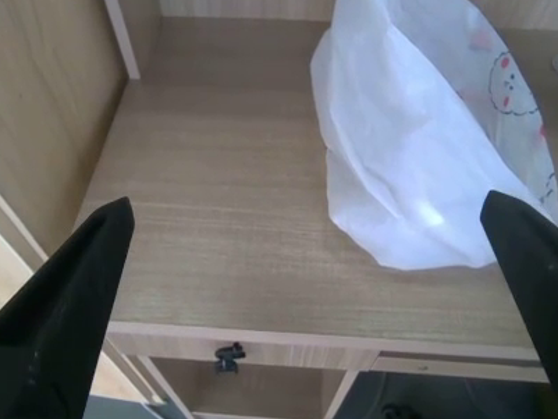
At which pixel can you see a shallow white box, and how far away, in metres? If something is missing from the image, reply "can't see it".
can't see it

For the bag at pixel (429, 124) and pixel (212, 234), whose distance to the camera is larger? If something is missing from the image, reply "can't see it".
Pixel (212, 234).

